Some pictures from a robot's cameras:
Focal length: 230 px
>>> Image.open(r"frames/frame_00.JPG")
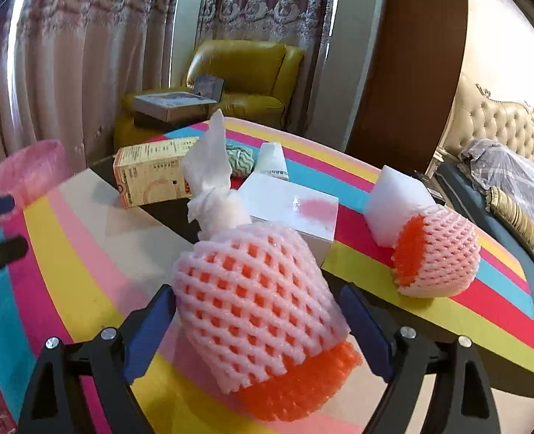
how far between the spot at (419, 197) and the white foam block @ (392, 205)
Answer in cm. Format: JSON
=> {"result_cm": 3.1}
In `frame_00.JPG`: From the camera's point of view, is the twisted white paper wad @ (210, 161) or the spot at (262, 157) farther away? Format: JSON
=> {"result": "spot at (262, 157)"}
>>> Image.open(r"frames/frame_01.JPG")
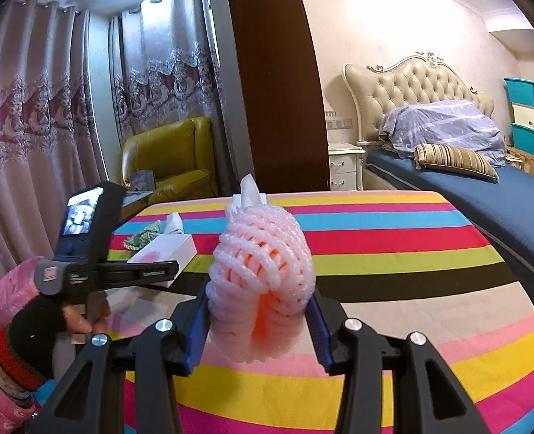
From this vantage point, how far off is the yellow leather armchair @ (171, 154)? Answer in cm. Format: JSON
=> {"result_cm": 150.7}
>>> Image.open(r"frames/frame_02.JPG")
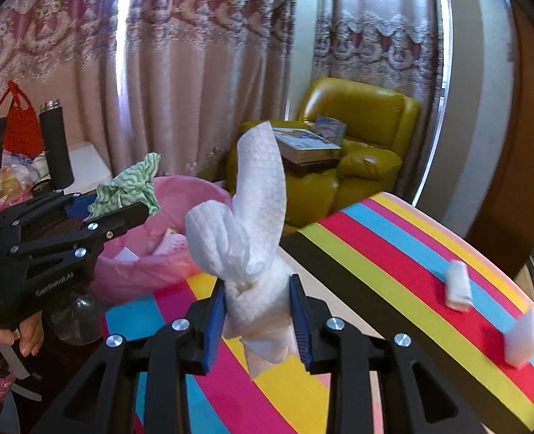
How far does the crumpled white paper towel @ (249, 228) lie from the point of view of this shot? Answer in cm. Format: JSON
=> {"result_cm": 11.5}
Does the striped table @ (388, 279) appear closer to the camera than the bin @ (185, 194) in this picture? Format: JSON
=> {"result": true}
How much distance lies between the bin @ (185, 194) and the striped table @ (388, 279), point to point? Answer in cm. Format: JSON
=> {"result_cm": 36.6}
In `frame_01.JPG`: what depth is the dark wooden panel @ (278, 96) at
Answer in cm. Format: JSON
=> {"result_cm": 68.5}
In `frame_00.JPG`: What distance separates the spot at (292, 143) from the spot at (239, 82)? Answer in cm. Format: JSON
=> {"result_cm": 119.4}
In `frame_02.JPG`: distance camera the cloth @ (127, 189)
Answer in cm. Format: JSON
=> {"result_cm": 14.5}
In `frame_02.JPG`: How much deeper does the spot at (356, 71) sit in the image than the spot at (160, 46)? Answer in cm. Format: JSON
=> {"result_cm": 73.4}
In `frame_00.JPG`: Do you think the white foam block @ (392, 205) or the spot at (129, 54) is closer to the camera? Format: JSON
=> {"result": "white foam block @ (392, 205)"}
